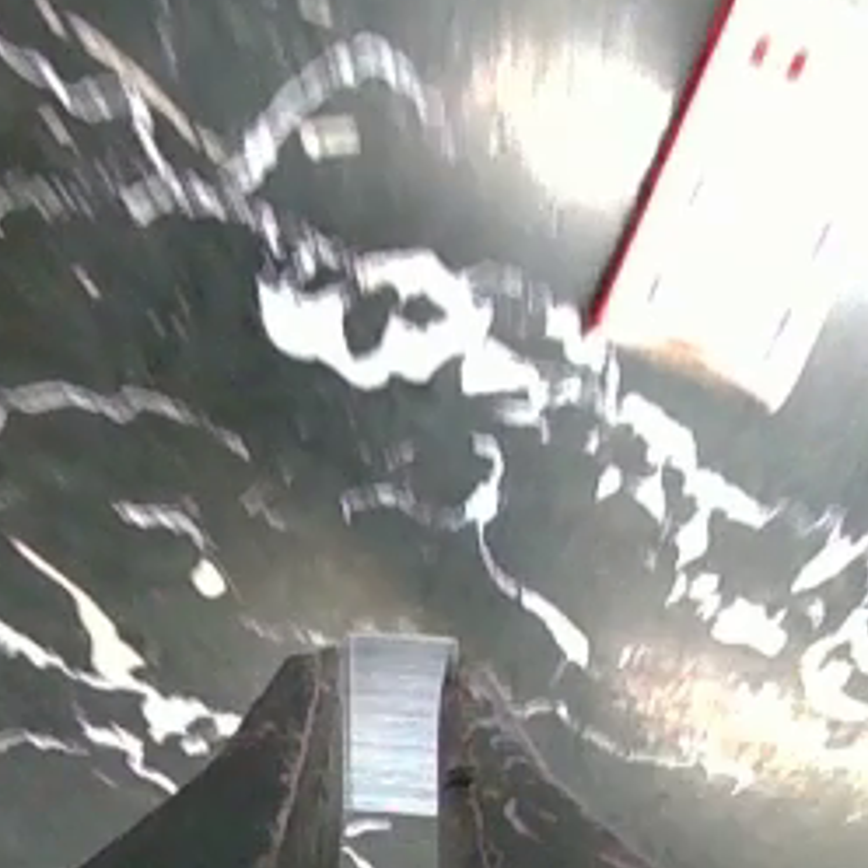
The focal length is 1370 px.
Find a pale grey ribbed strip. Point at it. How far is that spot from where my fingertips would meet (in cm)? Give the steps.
Where the fingertips would meet: pixel (386, 694), depth ≈ 14.9 cm
Pale grey ribbed strip: pixel (393, 677), depth ≈ 14.6 cm
Ahead = object depth - fingertip depth = 14.6 - 14.9 = -0.3 cm
Right of the fingertips ≈ 0.1 cm
Down from the fingertips ≈ -0.2 cm
Straight-line distance = sqrt(ahead^2 + right^2 + down^2) = sqrt((-0.3)^2 + 0.1^2 + (-0.2)^2) = 0.4 cm
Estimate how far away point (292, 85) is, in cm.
26.0
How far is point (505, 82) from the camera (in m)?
0.259
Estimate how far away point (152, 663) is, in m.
0.285
